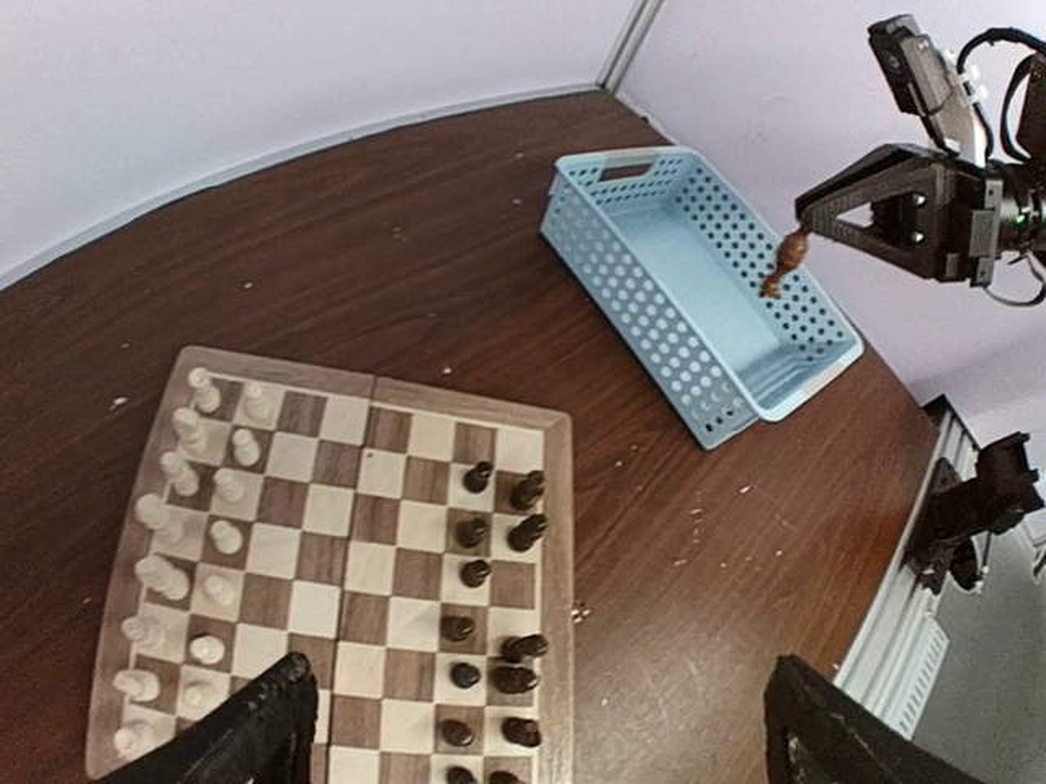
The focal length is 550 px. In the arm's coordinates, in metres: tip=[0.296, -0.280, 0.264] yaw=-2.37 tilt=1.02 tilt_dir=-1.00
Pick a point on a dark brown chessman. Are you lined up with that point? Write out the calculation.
Dark brown chessman: at (510, 678)
Where the gripper would land if lowered straight down: (416, 706)
Gap right in the picture ≈ 0.050 m
Gap up in the picture ≈ 0.020 m
Picture right, in the arm's axes = (cos(yaw), sin(yaw)) = (cos(-2.37), sin(-2.37)) = (-0.717, -0.697)
Picture up, in the arm's axes = (-sin(yaw), cos(yaw)) = (0.697, -0.717)
Move = gap right × picture right + gap up × picture up = 0.050 × (-0.717, -0.697) + 0.020 × (0.697, -0.717) = (-0.022, -0.049) m
New position = tip + move = (0.296, -0.280) + (-0.022, -0.049) = (0.274, -0.329) m
Distance to move = √((-0.022)² + (-0.049)²) = 0.054 m
Lined up (within 0.02 m)? 0.054 ≥ 0.02, so no
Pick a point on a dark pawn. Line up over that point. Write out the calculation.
Dark pawn: at (528, 490)
Where the gripper would land if lowered straight down: (416, 706)
Gap right in the picture ≈ 0.053 m
Gap up in the picture ≈ 0.131 m
Picture right, in the arm's axes = (cos(yaw), sin(yaw)) = (cos(-2.37), sin(-2.37)) = (-0.717, -0.697)
Picture up, in the arm's axes = (-sin(yaw), cos(yaw)) = (0.697, -0.717)
Move = gap right × picture right + gap up × picture up = 0.053 × (-0.717, -0.697) + 0.131 × (0.697, -0.717) = (0.053, -0.131) m
New position = tip + move = (0.296, -0.280) + (0.053, -0.131) = (0.349, -0.411) m
Distance to move = √(0.053² + (-0.131)²) = 0.141 m
Lined up already (within 0.02 m)? 0.141 ≥ 0.02, so no
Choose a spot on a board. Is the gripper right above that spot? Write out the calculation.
Board: at (344, 572)
Where the gripper would land if lowered straight down: (416, 706)
Gap right in the picture ≈ -0.048 m
Gap up in the picture ≈ 0.074 m
Picture right, in the arm's axes = (cos(yaw), sin(yaw)) = (cos(-2.37), sin(-2.37)) = (-0.717, -0.697)
Picture up, in the arm's axes = (-sin(yaw), cos(yaw)) = (0.697, -0.717)
Move = gap right × picture right + gap up × picture up = -0.048 × (-0.717, -0.697) + 0.074 × (0.697, -0.717) = (0.086, -0.020) m
New position = tip + move = (0.296, -0.280) + (0.086, -0.020) = (0.382, -0.300) m
Distance to move = √(0.086² + (-0.020)²) = 0.088 m
Lined up (within 0.02 m)? 0.088 ≥ 0.02, so no
